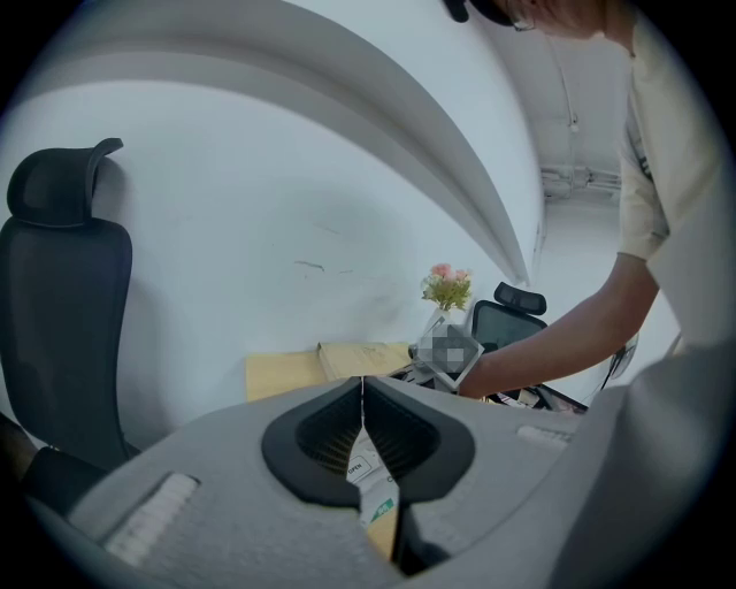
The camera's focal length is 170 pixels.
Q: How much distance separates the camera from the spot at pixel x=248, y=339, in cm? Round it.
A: around 38 centimetres
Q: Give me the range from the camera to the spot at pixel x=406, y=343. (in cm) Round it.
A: around 73 centimetres
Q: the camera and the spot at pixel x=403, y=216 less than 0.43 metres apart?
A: nope
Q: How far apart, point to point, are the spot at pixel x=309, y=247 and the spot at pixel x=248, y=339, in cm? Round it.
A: around 28 centimetres
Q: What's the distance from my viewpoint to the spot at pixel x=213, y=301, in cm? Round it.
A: around 31 centimetres
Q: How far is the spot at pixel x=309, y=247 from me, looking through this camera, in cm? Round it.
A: around 41 centimetres
